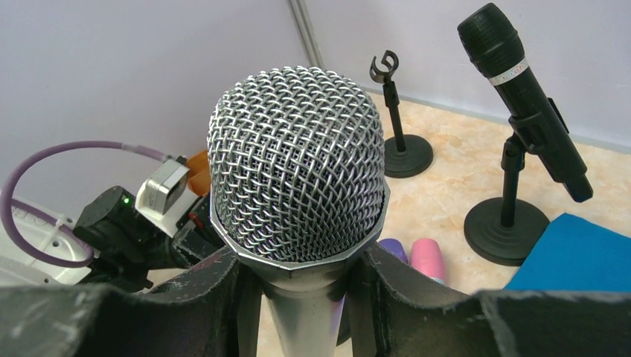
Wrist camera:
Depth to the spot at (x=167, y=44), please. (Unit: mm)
701 millimetres
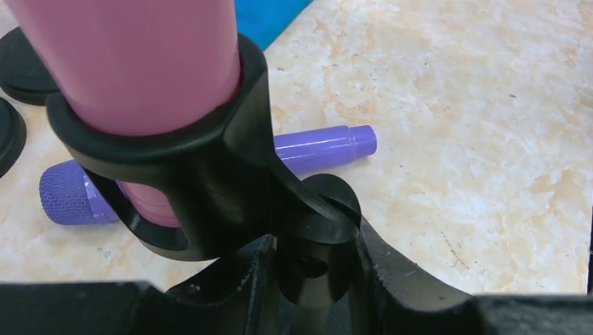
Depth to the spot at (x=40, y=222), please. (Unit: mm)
266 millimetres
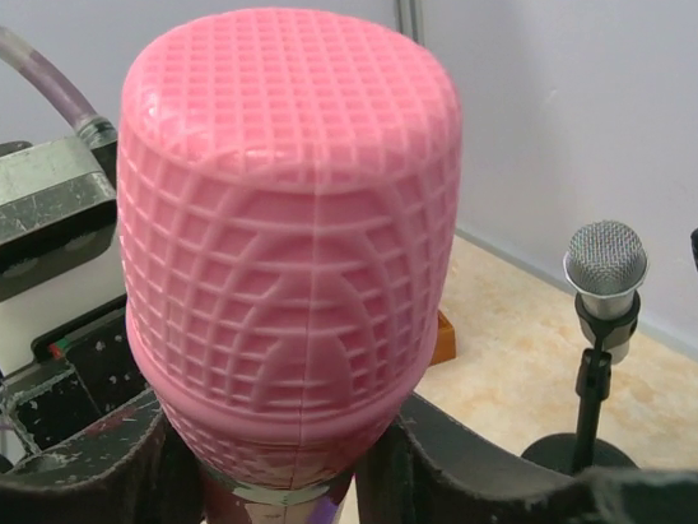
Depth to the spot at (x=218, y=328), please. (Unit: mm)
66 millimetres
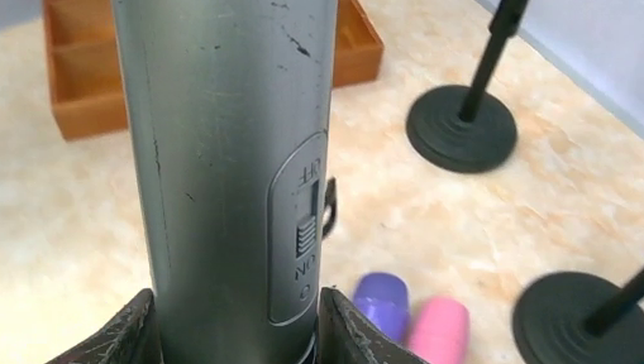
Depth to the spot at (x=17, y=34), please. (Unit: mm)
638 millimetres
